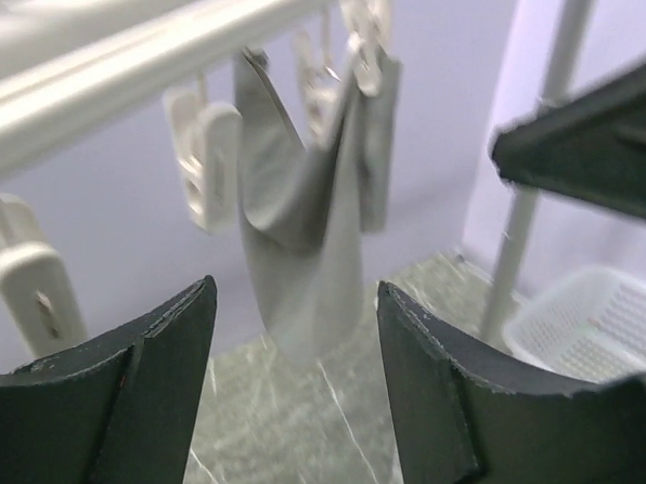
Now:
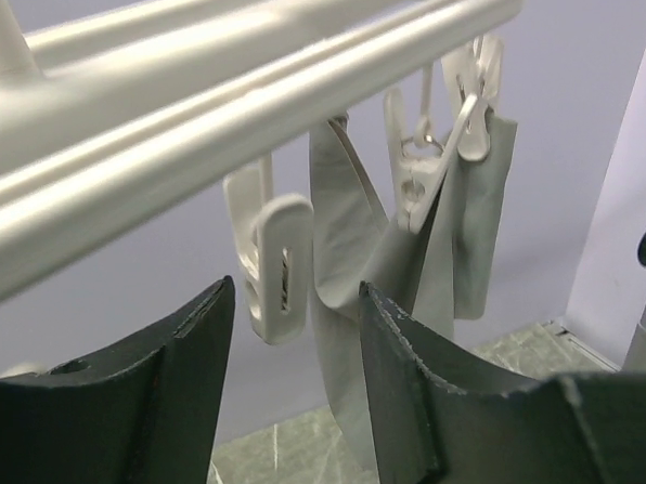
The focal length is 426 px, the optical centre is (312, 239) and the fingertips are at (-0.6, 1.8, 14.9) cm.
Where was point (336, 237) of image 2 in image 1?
[261, 167]
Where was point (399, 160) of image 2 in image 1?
[306, 89]
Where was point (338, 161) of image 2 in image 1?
[260, 100]
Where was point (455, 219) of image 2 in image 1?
[359, 146]
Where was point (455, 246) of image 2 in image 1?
[359, 169]
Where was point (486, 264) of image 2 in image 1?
[384, 181]
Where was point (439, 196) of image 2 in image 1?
[343, 124]
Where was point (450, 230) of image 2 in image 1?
[354, 155]
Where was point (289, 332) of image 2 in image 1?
[223, 225]
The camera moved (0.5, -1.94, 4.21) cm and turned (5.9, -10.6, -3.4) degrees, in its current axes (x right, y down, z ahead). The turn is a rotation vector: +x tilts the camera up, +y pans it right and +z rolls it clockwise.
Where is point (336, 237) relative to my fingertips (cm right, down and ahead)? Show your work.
Same point in image 1: (261, 167)
Lens distortion: small
Without the rotation = (261, 167) rotated by (-5.9, 10.6, 3.4) degrees = (343, 211)
Disparity in y = 211 − 237 = -26 px
Pixels from centre = 211 − 239 = -28 px
Depth = (focal length × move down − pixels from centre × move ahead) / disparity = (426 × (-1.94) − (-28) × 4.21) / (-26) = (-826.44 − (-117.88)) / (-26) = -708.56 / (-26) = 27.3 cm
Right of the camera = (x − centre x) × depth / focal length = (336 − 312) × 27.3 / 426 = 1.5 cm
Down from the camera = (y − centre y) × depth / focal length = (237 − 239) × 27.3 / 426 = -0.1 cm
Offset = (right, down, depth) − fingertips = (1.5, -0.1, 27.3) − (-0.6, 1.8, 14.9) = (2.1, -1.9, 12.4) cm
Would the fingertips close on that exact spot? no
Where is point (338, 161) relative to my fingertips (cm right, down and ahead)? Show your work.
Same point in image 1: (260, 100)
Lens distortion: small, but there's too little parallax to triangulate reliably
Depth by eye ≈ 24.7 cm
Right of the camera = (x − centre x) × depth / focal length = (338 − 312) × 24.7 / 426 = 1.5 cm
Down from the camera = (y − centre y) × depth / focal length = (161 − 239) × 24.7 / 426 = -4.5 cm
Offset = (right, down, depth) − fingertips = (1.5, -4.5, 24.7) − (-0.6, 1.8, 14.9) = (2.1, -6.3, 9.8) cm
Would the fingertips close on that exact spot? no
